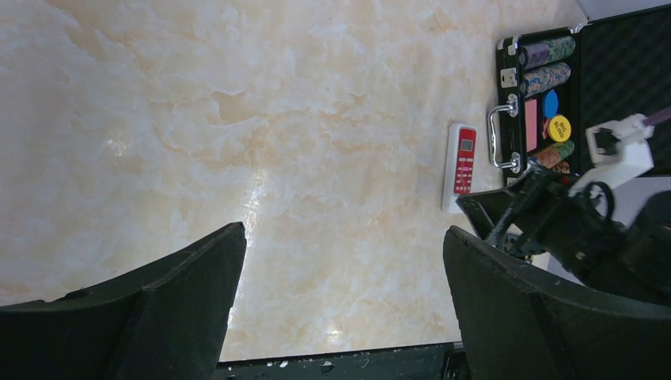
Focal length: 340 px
Checking: how far is the remote control at pixel (461, 162) from my camera right now?
a: 79.9 cm b: 50.5 cm
Answer: b
Measure the remote control at pixel (461, 162) for me, longest side.
a: 3.2 cm b: 13.6 cm c: 6.6 cm
Answer: b
